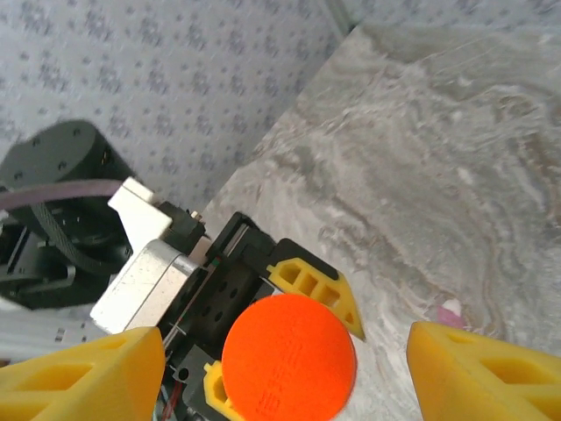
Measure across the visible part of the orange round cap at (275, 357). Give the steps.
Real size ≈ 4.9 cm
Edges: (222, 357), (355, 357)
Size in pixels = 355 − 222 = 133 px
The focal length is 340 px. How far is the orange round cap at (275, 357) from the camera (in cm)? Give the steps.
Depth = focal length × real size / size in pixels = 340 × 4.9 / 133 = 12.5 cm
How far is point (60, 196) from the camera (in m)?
0.15
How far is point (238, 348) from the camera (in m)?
0.13
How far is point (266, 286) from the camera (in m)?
0.23
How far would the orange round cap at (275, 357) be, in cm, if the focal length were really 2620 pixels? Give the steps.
Depth = focal length × real size / size in pixels = 2620 × 4.9 / 133 = 96.5 cm
